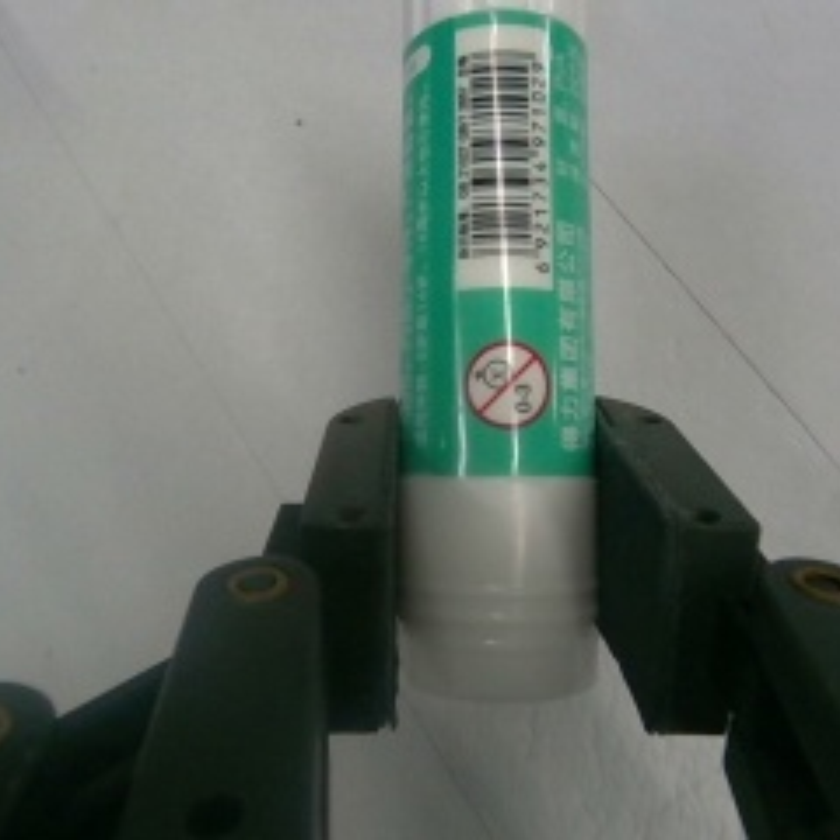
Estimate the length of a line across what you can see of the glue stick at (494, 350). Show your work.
Real span ≈ 1.9 cm
Edges: (404, 350), (589, 350)
Apparent span = 589 - 404 = 185 px
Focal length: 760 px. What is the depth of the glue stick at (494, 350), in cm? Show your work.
Depth = focal length * real span / apparent span = 760 * 1.9 / 185 = 7.8 cm
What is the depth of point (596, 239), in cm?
15.6
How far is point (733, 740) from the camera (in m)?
0.07
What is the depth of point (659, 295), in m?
0.15
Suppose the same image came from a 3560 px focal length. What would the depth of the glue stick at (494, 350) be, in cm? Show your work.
Depth = focal length * real span / apparent span = 3560 * 1.9 / 185 = 36.6 cm
